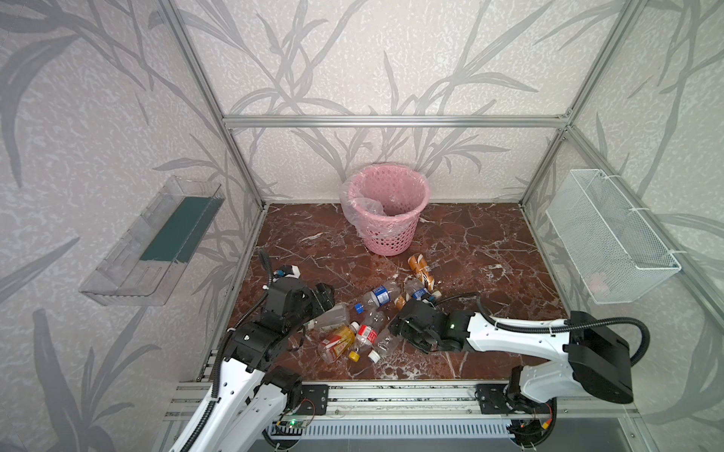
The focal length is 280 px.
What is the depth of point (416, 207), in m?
0.878
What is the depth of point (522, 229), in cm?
115.0
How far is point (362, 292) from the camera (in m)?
0.963
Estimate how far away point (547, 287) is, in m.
0.973
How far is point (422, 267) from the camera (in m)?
0.966
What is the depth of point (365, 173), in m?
0.990
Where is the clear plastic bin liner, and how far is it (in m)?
(376, 198), 1.087 m
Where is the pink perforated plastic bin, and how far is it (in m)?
(386, 201), 1.110 m
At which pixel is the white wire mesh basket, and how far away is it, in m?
(603, 254), 0.817 m
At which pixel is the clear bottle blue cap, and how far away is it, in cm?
(382, 295), 89.4 cm
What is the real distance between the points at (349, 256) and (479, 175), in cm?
65.2
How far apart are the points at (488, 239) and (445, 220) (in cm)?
19.0
